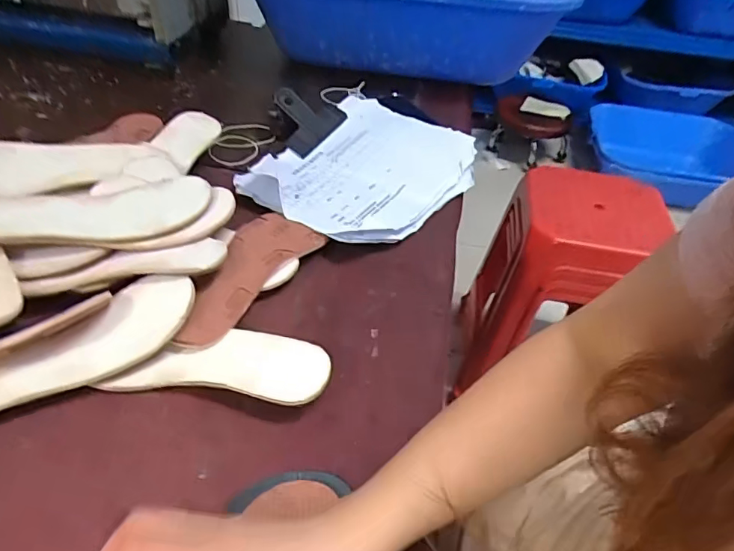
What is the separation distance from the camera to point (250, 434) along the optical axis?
0.396 m

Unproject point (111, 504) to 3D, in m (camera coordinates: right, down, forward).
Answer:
(-0.178, 0.159, 0.351)

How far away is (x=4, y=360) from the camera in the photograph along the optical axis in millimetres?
399

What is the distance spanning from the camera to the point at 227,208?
1.673ft

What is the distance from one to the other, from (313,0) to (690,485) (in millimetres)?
793

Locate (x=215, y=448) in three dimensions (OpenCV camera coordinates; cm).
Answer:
(-11.6, 13.2, 38.5)

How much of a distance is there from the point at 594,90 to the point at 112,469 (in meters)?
2.304

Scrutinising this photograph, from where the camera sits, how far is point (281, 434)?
0.399 metres

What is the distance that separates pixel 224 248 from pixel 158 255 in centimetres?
6.0

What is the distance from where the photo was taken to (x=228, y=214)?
50.7 cm

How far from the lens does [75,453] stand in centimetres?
37.6

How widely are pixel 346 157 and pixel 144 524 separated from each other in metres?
0.512

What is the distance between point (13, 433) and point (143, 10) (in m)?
0.662

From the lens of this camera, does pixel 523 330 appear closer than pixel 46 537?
No

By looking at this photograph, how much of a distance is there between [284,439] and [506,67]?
770mm

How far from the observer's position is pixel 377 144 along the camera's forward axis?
2.333 feet

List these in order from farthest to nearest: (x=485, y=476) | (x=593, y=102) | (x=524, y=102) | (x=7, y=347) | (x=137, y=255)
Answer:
1. (x=593, y=102)
2. (x=524, y=102)
3. (x=137, y=255)
4. (x=7, y=347)
5. (x=485, y=476)

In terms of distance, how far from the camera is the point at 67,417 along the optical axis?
15.51 inches

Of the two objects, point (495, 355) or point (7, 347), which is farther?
point (495, 355)

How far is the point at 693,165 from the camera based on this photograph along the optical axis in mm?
2101

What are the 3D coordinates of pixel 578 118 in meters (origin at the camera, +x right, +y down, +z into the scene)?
(0.897, -0.664, 2.138)

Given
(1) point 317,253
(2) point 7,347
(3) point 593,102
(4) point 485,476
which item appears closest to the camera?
(4) point 485,476
